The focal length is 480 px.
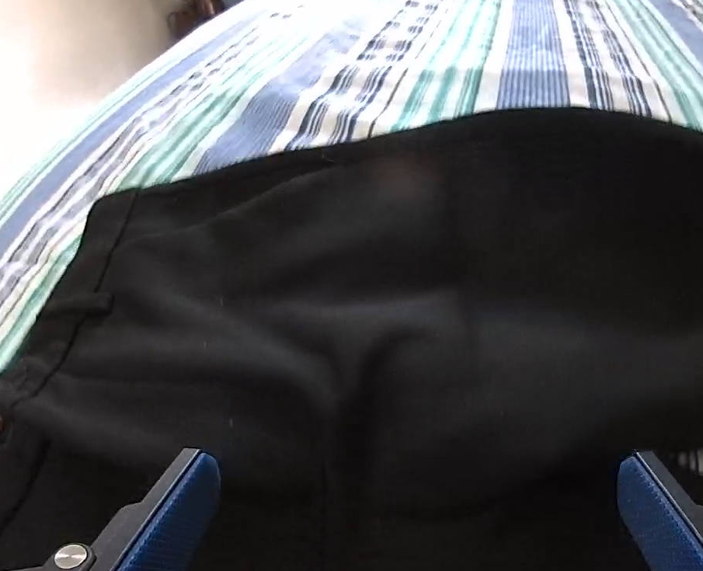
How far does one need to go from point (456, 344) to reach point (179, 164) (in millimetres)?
270

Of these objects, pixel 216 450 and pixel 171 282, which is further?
pixel 171 282

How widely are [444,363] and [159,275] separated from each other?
0.461ft

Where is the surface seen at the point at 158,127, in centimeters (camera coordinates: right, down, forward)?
(-17.9, -14.4, 39.6)

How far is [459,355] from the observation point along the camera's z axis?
0.144m

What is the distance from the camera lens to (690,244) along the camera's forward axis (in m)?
0.162

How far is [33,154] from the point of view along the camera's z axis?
1522 mm

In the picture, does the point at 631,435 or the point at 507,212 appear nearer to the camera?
the point at 631,435

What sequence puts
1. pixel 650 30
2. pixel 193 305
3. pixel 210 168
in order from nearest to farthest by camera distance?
pixel 193 305, pixel 210 168, pixel 650 30

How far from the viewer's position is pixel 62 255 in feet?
0.947

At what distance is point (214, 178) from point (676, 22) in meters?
0.578

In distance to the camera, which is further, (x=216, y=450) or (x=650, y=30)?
(x=650, y=30)

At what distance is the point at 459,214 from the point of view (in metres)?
0.208

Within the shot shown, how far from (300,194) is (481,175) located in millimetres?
92

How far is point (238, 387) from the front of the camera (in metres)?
0.149

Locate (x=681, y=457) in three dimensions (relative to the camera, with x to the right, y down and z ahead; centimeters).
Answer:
(10.2, 5.3, 11.6)

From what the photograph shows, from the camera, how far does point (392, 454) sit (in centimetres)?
12.4

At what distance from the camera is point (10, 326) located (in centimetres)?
25.0

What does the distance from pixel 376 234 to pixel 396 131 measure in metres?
0.098

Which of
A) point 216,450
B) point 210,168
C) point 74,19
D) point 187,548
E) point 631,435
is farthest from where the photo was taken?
point 74,19

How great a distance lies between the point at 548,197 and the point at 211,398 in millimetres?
162

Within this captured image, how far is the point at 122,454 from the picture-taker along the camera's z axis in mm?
139

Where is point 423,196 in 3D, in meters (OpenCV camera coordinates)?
(0.033, -0.042, 0.222)
